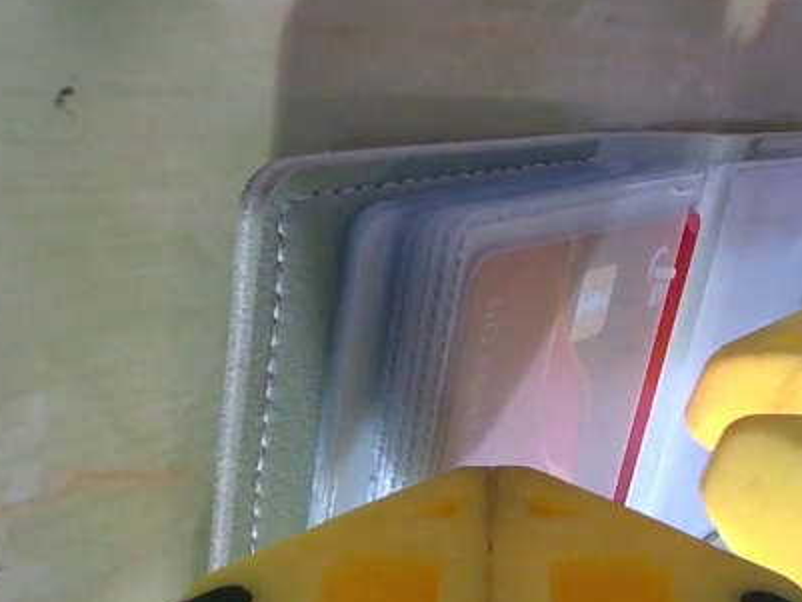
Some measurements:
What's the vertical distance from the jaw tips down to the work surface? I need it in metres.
about 0.018 meters
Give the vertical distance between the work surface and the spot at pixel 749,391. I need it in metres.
about 0.026 meters
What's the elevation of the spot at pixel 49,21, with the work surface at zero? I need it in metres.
about 0.000 meters
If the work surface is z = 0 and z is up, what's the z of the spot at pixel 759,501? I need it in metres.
about 0.039 meters
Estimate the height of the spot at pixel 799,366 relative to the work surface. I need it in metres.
about 0.031 meters
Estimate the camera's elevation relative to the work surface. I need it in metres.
about 0.070 meters
